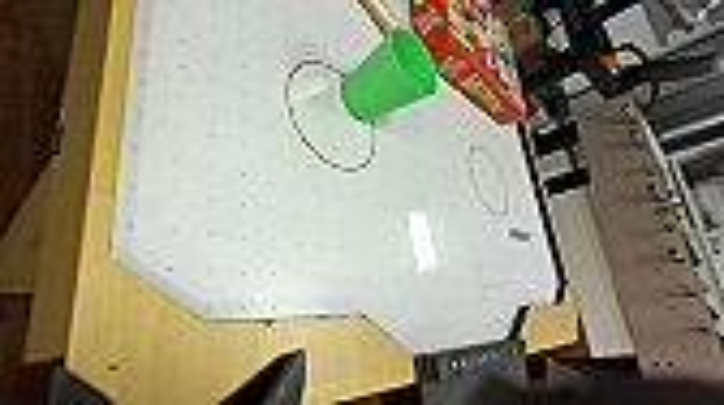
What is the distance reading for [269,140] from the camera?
34.8cm

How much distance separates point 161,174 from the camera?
27.2 cm

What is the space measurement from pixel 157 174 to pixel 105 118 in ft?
0.154

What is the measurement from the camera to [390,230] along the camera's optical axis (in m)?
0.432

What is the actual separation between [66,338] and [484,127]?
671mm

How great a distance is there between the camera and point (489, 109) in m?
0.725

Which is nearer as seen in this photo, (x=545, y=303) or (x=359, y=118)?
(x=359, y=118)

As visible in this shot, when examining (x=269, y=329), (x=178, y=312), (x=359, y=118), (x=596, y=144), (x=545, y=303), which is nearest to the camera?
(x=178, y=312)

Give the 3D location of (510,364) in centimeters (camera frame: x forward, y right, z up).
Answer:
(52.6, 20.0, -21.8)

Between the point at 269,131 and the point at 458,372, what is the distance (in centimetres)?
32.8

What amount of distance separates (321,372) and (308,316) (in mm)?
46

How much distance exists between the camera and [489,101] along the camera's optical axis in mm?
703

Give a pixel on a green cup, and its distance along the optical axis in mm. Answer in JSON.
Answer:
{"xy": [390, 75], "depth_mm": 385}

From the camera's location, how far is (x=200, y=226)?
0.922ft

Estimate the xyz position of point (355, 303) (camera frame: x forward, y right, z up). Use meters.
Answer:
(0.367, -0.006, -0.095)

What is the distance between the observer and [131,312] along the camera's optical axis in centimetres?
24.1

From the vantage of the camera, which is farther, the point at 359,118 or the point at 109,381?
the point at 359,118

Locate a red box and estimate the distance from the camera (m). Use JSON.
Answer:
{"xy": [467, 53], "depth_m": 0.613}

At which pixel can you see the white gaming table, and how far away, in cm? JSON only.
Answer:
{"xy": [247, 217], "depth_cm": 31.0}

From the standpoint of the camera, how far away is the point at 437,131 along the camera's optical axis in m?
0.579
